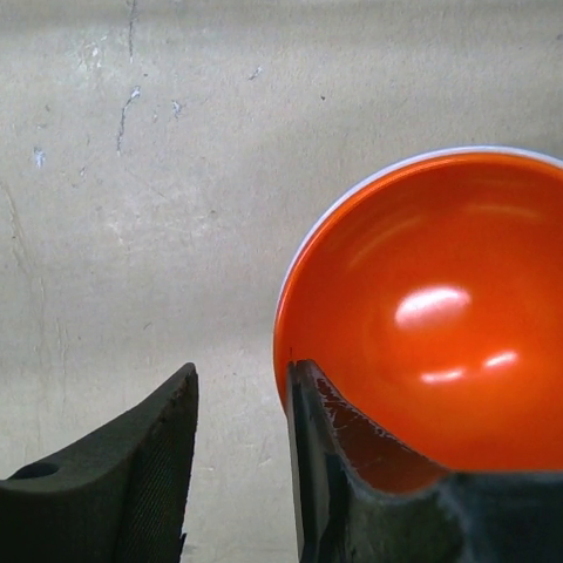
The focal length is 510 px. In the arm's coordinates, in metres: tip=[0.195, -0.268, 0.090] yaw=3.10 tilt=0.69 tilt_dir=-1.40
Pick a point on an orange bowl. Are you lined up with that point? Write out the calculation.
Orange bowl: at (479, 304)
Where the gripper would land if it went straight down: (290, 315)
Error right in the image ≈ 0.069 m
Error up in the image ≈ 0.016 m
Image right, in the arm's axes = (cos(yaw), sin(yaw)) = (cos(3.10), sin(3.10)) = (-0.999, 0.042)
Image up, in the arm's axes = (-sin(yaw), cos(yaw)) = (-0.042, -0.999)
Move = error right * image right + error up * image up = 0.069 * (-0.999, 0.042) + 0.016 * (-0.042, -0.999) = (-0.070, -0.013) m
Goal = tip + move = (0.195, -0.268) + (-0.070, -0.013) = (0.125, -0.281) m
Distance to move = sqrt((-0.070)^2 + (-0.013)^2) = 0.071 m
Lined up (within 0.02 m)? 0.071 >= 0.02, so no
